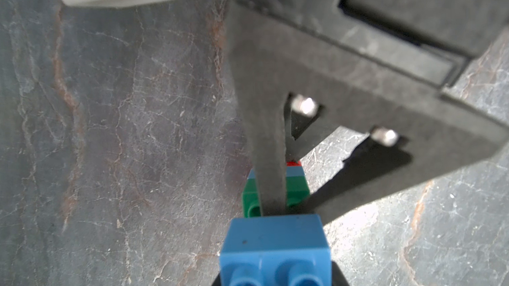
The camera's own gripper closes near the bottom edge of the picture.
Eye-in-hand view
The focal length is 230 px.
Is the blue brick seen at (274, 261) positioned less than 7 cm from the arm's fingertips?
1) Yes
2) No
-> 1)
